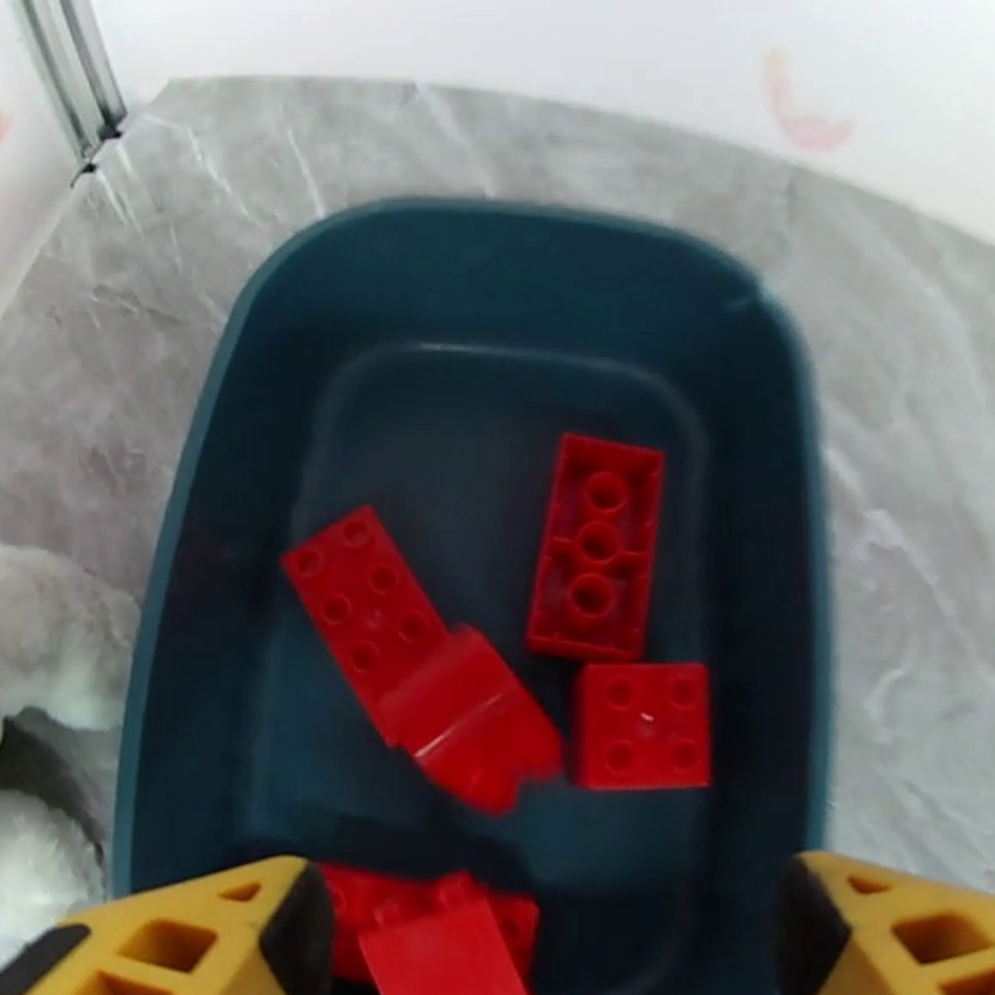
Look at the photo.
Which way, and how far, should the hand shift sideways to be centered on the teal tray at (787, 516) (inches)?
right by 2.3
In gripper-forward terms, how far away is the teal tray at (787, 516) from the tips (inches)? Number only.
4.3
